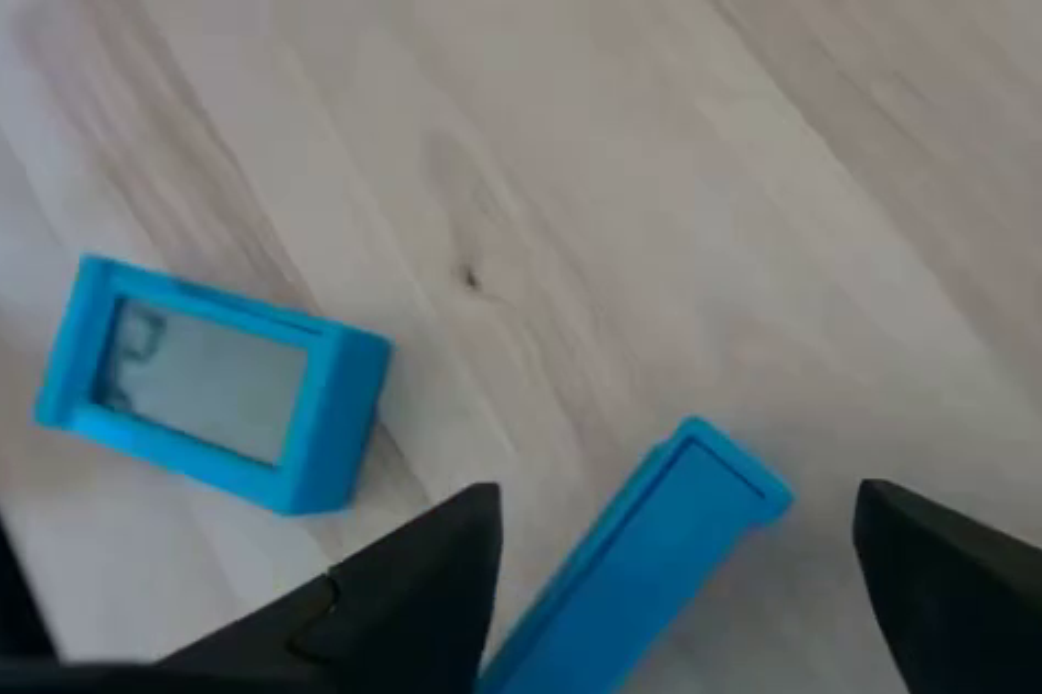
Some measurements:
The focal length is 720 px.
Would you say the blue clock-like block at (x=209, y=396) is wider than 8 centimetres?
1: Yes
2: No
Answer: 2
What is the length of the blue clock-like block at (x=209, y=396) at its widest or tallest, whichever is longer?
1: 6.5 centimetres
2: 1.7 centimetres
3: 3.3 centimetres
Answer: 1
